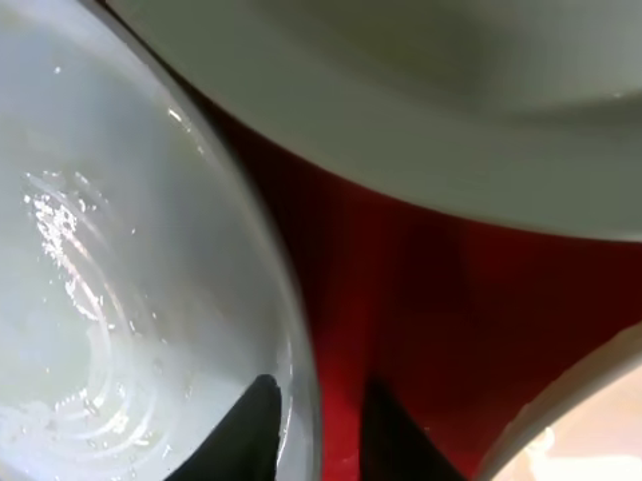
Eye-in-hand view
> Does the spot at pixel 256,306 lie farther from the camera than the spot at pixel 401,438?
yes
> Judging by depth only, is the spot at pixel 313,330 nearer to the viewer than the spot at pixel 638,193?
no
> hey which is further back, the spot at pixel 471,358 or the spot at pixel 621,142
the spot at pixel 471,358
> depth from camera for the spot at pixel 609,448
approximately 8.4cm
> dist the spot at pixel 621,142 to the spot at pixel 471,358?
approximately 4.9cm
